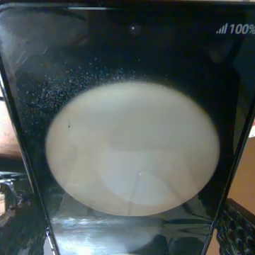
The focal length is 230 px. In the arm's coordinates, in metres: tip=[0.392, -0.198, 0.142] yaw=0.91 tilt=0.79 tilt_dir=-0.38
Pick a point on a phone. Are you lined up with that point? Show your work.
Phone: at (135, 142)
Spot straight below the gripper: (133, 209)
Offset right in the picture ≈ 0.006 m
Offset up in the picture ≈ 0.029 m
Picture right, in the arm's axes = (cos(yaw), sin(yaw)) = (cos(0.91), sin(0.91)) = (0.614, 0.790)
Picture up, in the arm's axes = (-sin(yaw), cos(yaw)) = (-0.790, 0.614)
Move = offset right × picture right + offset up × picture up = 0.006 × (0.614, 0.790) + 0.029 × (-0.790, 0.614) = (-0.019, 0.023) m
Target = tip + move = (0.392, -0.198) + (-0.019, 0.023) = (0.373, -0.175) m
Length of the move = √((-0.019)² + 0.023²) = 0.030 m
Lined up (within 0.02 m)? 0.030 ≥ 0.02, so no
